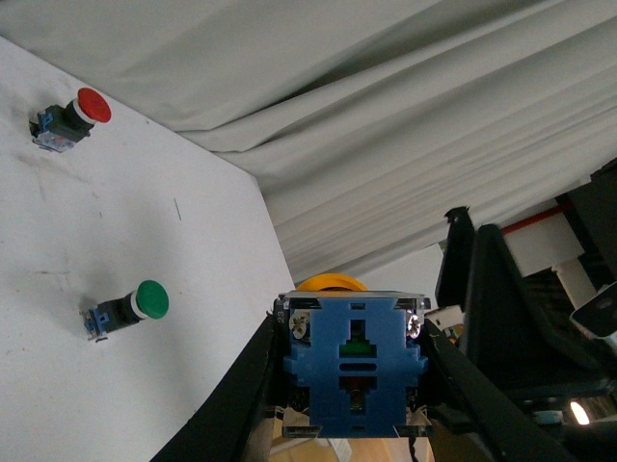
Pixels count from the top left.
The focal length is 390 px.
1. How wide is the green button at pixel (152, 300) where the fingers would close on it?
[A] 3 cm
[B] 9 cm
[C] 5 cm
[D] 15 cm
A
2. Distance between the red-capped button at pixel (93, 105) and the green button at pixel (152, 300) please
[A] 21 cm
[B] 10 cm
A
